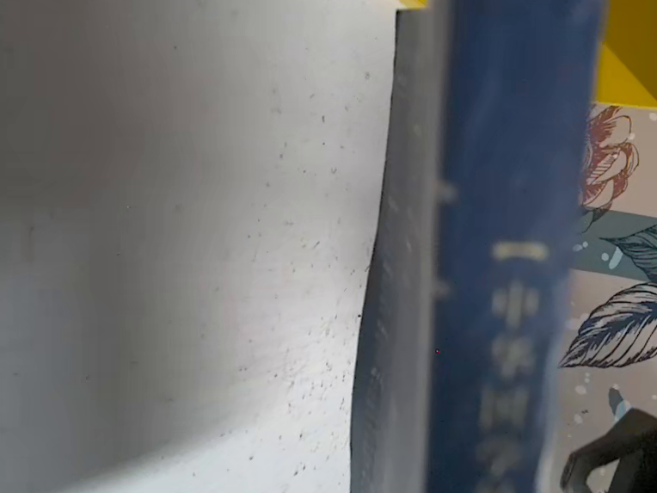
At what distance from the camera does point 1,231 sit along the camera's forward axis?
0.514 ft

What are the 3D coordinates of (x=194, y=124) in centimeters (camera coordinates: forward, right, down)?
(19.9, -4.1, -3.7)

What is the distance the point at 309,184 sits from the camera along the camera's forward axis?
25.9 cm

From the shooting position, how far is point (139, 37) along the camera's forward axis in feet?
0.577

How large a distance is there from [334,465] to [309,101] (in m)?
0.188

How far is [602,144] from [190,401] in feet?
2.338

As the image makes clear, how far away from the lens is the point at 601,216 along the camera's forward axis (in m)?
0.758

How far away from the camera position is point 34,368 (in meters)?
0.171

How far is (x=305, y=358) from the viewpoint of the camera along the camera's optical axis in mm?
282

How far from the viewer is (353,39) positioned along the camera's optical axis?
26.8cm

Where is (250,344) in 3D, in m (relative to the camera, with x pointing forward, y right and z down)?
(0.246, -0.028, 0.036)

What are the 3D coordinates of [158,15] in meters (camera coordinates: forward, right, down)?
(0.180, -0.047, -0.063)

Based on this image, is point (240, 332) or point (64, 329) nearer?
point (64, 329)

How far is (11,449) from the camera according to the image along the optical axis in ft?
0.560

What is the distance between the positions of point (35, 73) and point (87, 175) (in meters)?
0.028

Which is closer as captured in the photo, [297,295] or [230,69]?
[230,69]

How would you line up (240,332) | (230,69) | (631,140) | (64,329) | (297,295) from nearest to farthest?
(64,329) < (230,69) < (240,332) < (297,295) < (631,140)

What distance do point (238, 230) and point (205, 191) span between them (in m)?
0.023

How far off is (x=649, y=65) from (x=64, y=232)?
1.470 feet

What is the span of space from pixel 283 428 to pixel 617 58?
1.273 ft

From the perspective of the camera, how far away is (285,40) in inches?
8.97

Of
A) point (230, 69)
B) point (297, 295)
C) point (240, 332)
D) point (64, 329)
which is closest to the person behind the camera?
point (64, 329)
